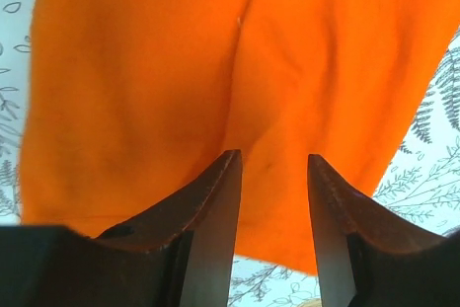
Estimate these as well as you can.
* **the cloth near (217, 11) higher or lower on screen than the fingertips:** higher
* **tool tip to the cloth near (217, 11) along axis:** 4 cm
